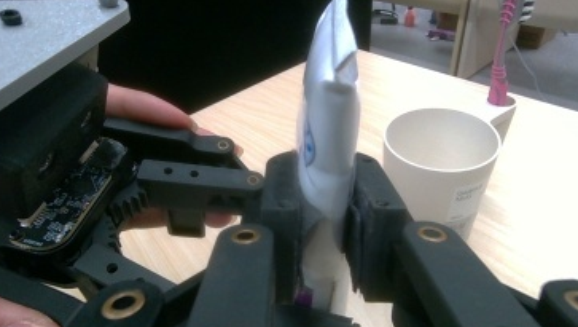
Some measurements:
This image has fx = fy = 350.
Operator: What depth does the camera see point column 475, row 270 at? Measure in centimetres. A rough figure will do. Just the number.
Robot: 6
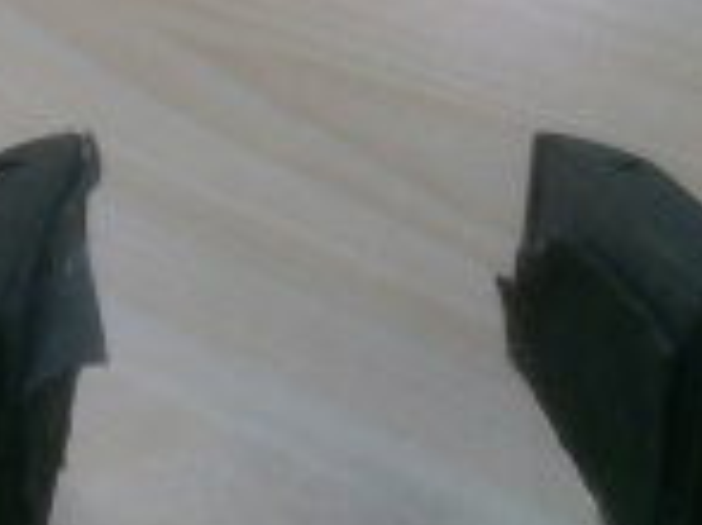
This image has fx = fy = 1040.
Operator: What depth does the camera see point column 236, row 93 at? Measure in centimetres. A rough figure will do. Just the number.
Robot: 17
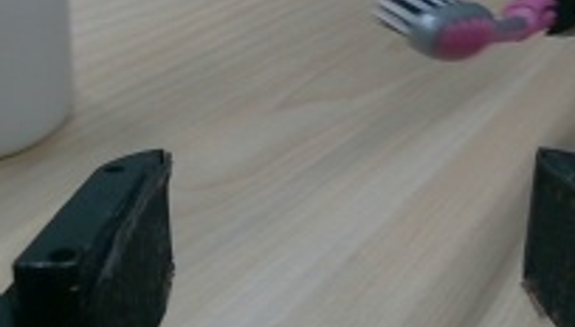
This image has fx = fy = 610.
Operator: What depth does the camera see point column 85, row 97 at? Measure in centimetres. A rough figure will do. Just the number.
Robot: 25
